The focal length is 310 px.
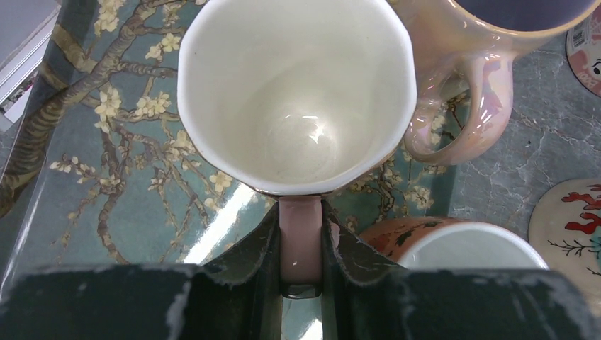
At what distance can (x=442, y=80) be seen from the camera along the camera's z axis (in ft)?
0.557

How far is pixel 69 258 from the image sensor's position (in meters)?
0.215

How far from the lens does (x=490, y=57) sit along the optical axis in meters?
0.131

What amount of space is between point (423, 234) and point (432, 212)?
117 millimetres

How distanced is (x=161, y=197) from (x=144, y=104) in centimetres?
7.1

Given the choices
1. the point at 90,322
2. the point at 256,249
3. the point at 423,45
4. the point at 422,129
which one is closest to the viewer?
the point at 90,322

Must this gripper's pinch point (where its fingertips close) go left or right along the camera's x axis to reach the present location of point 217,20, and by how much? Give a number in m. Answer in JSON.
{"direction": "left", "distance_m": 0.029}

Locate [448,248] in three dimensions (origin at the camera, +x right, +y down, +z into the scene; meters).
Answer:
(0.059, 0.032, 0.125)

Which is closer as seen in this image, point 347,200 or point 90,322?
point 90,322

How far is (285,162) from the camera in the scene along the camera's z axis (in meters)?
0.160

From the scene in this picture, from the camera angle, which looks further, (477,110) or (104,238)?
(104,238)

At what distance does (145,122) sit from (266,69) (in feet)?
0.445

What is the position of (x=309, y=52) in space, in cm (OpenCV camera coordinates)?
(0.2, -5.2, 13.2)

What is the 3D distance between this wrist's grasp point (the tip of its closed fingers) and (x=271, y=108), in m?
0.053

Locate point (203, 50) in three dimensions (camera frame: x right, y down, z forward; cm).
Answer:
(-3.7, -4.3, 10.9)

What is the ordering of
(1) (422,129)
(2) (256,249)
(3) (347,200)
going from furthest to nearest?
(3) (347,200), (1) (422,129), (2) (256,249)

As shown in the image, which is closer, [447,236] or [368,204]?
[447,236]

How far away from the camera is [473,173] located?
23.8cm

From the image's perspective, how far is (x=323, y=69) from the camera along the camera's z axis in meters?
0.139

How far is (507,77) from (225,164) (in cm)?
12.6

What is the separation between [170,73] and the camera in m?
0.230

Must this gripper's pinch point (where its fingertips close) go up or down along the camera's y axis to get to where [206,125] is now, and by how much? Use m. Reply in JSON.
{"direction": "up", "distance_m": 0.035}

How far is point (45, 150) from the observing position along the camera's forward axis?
222 millimetres

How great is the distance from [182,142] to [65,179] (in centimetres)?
8.9

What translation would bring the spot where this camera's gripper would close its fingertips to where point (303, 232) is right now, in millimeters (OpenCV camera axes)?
(1, 3, -42)

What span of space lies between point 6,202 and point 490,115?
0.301 metres

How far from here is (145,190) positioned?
0.725 ft
